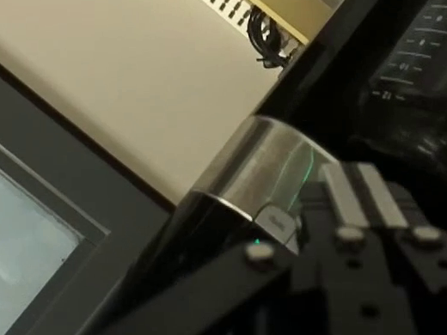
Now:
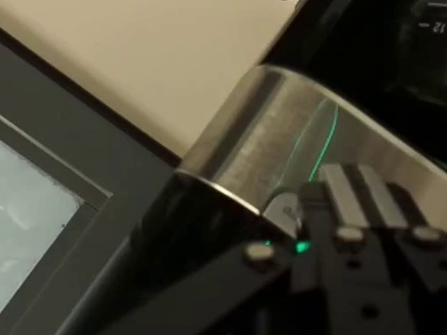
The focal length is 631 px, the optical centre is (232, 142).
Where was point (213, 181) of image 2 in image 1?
[219, 196]
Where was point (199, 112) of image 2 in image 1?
[188, 161]
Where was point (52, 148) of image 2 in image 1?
[57, 187]
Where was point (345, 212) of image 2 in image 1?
on the gripper
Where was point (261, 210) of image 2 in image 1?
[254, 218]
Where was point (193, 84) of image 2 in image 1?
[185, 137]
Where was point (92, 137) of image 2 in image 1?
[93, 179]
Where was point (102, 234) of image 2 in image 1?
[97, 267]
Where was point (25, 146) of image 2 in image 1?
[32, 184]
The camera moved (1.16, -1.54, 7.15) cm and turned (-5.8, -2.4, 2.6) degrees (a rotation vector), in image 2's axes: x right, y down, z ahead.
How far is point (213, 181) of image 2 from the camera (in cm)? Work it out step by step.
In image 1: (219, 196)
Lens distortion: small
With the camera's turn undone = (219, 196) rotated by (5.8, 2.4, -2.6) degrees = (246, 132)
Disparity in y = 132 - 181 = -49 px
Pixels from centre = 132 - 142 = -10 px
Depth = (focal length * move down - pixels from centre * move ahead) / disparity = (631 * (-1.54) - (-10) * 7.15) / (-49) = (-971.74 - (-71.5)) / (-49) = -900.24 / (-49) = 18.4 cm
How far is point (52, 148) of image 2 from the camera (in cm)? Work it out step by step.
In image 1: (57, 187)
Lens distortion: small
With the camera's turn undone = (57, 187) rotated by (5.8, 2.4, -2.6) degrees = (86, 130)
Disparity in x = 86 - 52 = 34 px
Pixels from centre = 86 - 232 = -146 px
Depth = (focal length * move right - pixels from centre * move ahead) / disparity = (631 * 1.16 - (-146) * 7.15) / 34 = (731.96 - (-1043.9)) / 34 = 1775.86 / 34 = 52.2 cm
